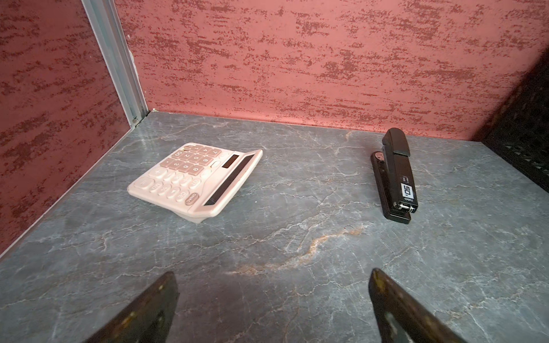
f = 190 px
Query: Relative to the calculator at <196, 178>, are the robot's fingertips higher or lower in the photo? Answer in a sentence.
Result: In the photo, the robot's fingertips appear lower than the calculator at <196, 178>.
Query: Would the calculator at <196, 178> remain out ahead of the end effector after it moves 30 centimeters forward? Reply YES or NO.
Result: NO
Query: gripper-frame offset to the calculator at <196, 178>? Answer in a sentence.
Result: The hand-frame displacement from the fingertips to the calculator at <196, 178> is 9.8 centimeters left, 3.2 centimeters down and 15.5 centimeters forward.
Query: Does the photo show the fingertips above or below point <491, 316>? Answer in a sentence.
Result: The fingertips appear above point <491, 316> in the photo.
